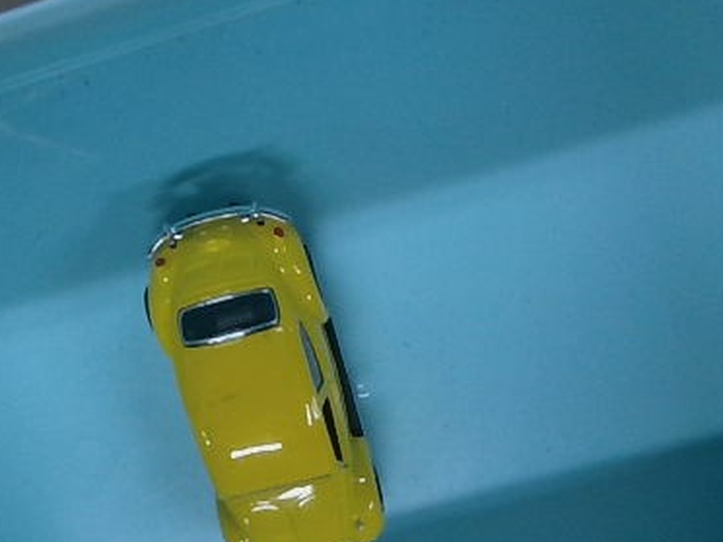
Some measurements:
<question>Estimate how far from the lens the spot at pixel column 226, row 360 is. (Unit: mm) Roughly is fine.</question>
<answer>228</answer>
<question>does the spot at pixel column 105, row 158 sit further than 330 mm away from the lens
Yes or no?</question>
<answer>No</answer>
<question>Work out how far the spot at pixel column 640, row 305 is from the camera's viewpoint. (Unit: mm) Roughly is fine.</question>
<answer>265</answer>
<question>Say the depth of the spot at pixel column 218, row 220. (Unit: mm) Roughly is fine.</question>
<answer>233</answer>
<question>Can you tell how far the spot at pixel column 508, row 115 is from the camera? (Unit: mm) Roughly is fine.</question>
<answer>244</answer>
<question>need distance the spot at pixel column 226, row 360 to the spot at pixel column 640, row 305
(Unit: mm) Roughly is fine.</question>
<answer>120</answer>
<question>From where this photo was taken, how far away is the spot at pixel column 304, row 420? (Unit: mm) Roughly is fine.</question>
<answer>236</answer>
